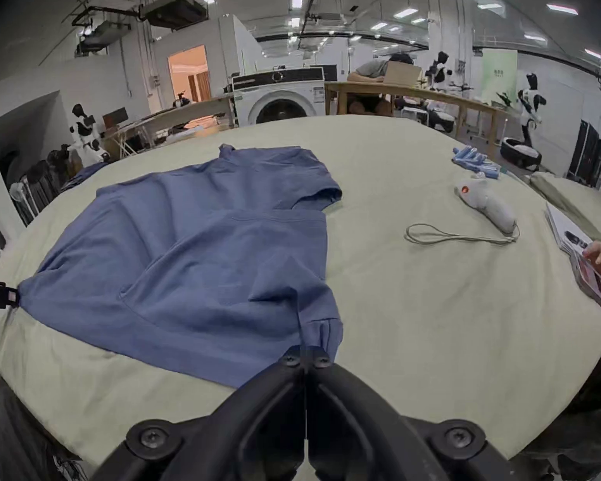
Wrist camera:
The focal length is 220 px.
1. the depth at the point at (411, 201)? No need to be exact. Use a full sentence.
Looking through the camera, the point at (411, 201) is about 29 cm away.
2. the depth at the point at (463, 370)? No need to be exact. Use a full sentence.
Looking through the camera, the point at (463, 370) is about 11 cm away.
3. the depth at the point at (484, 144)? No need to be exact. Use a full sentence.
Looking through the camera, the point at (484, 144) is about 280 cm away.
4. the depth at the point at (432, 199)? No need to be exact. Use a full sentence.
Looking through the camera, the point at (432, 199) is about 29 cm away.
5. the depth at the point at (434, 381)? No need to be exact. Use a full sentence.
Looking through the camera, the point at (434, 381) is about 11 cm away.
